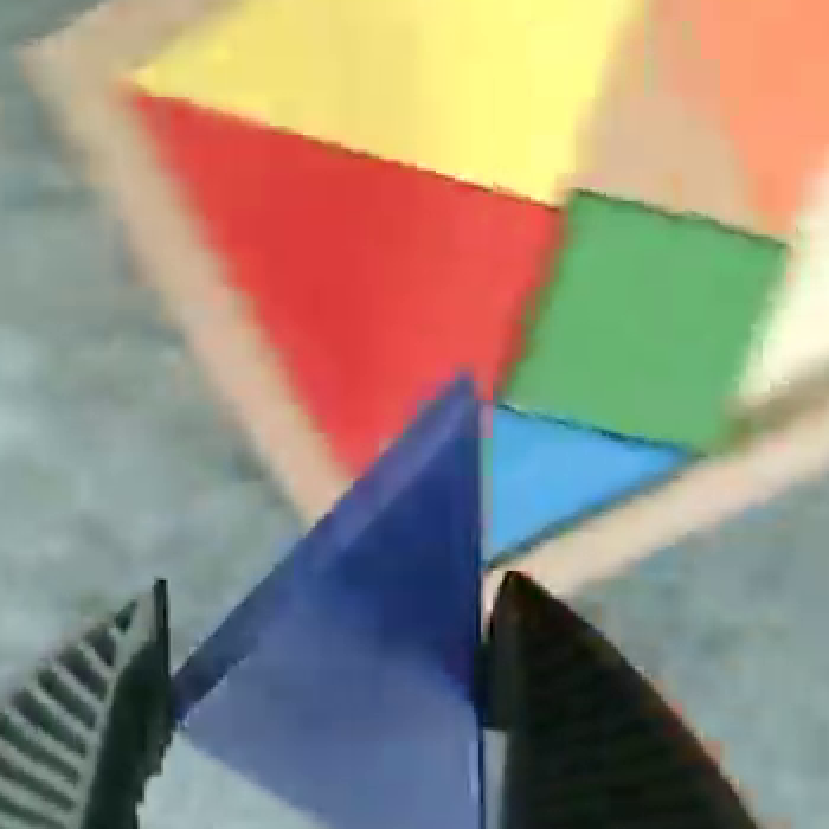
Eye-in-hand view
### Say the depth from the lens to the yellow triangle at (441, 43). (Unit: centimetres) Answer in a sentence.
Along the camera's viewing axis, the yellow triangle at (441, 43) is 15.9 cm out.

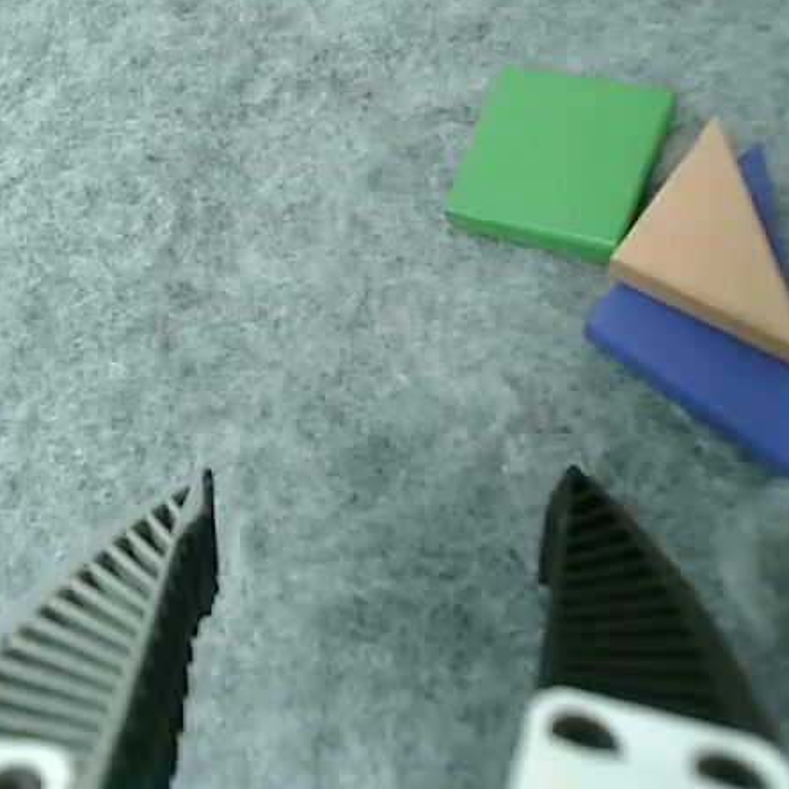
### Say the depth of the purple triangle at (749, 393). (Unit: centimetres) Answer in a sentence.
Along the camera's viewing axis, the purple triangle at (749, 393) is 13.9 cm out.

